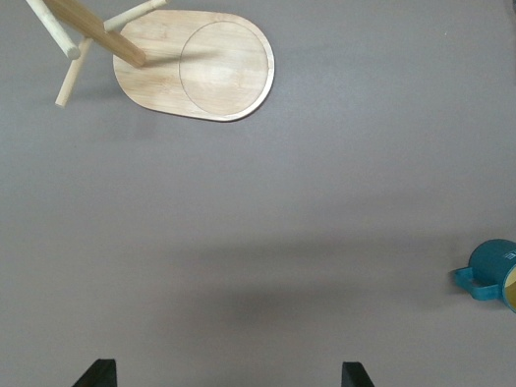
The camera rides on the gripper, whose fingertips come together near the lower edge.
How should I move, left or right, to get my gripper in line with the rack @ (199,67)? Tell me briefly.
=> Left.
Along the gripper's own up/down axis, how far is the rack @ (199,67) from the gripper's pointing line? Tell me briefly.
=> About 24.0 cm up.
